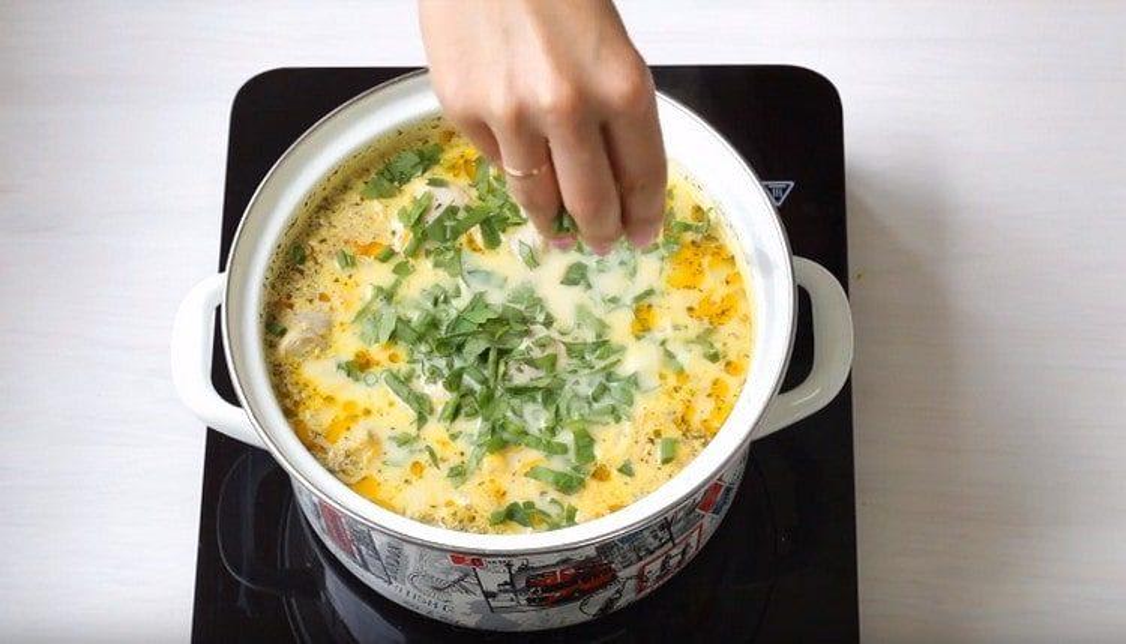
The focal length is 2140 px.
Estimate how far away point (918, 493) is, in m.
0.98
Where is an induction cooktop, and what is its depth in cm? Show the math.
Location: (769, 506)
Edge pixels: (201, 511), (809, 358)
Apparent size = sqrt((809 - 201)^2 + (511 - 358)^2) = 627 px
Real size ≈ 28.1 cm
Distance from the camera = focal length * real size / apparent size = 2140 * 28.1 / 627 = 95.9 cm
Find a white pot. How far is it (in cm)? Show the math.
Location: (557, 554)
Edge pixels: (173, 368), (815, 410)
Apparent size = sqrt((815 - 173)^2 + (410 - 368)^2) = 643 px
Real size ≈ 26.4 cm
Distance from the camera = focal length * real size / apparent size = 2140 * 26.4 / 643 = 87.9 cm
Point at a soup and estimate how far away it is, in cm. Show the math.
Location: (496, 346)
Edge pixels: (266, 300), (739, 386)
Apparent size = sqrt((739 - 266)^2 + (386 - 300)^2) = 481 px
Real size ≈ 20.1 cm
Distance from the camera = focal length * real size / apparent size = 2140 * 20.1 / 481 = 89.4 cm
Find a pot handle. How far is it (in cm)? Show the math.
Location: (823, 349)
Edge pixels: (800, 419), (832, 273)
Apparent size = sqrt((832 - 800)^2 + (419 - 273)^2) = 149 px
Real size ≈ 6.2 cm
Distance from the camera = focal length * real size / apparent size = 2140 * 6.2 / 149 = 89.0 cm
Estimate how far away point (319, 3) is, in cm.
110.7
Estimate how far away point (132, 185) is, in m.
1.06
